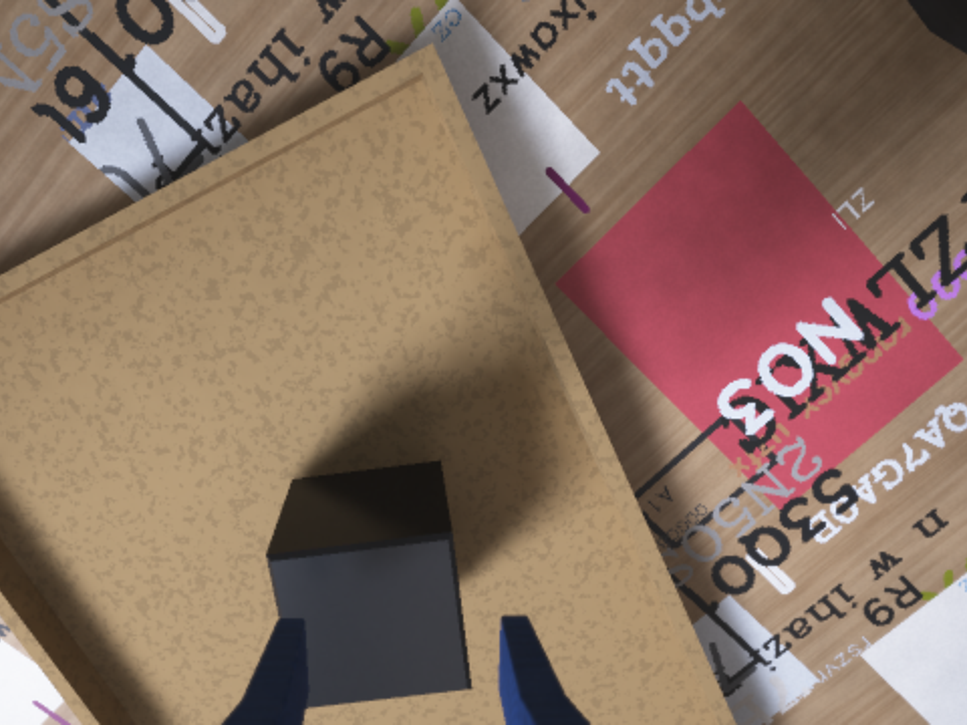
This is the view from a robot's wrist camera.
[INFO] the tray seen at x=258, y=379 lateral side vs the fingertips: left
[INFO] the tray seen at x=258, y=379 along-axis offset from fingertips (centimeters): 5.2
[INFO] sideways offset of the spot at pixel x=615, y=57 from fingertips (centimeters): right by 4.4
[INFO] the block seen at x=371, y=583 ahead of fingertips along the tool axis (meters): 0.017
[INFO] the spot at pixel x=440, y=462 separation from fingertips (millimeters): 52
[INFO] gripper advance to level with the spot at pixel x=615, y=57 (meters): 0.055
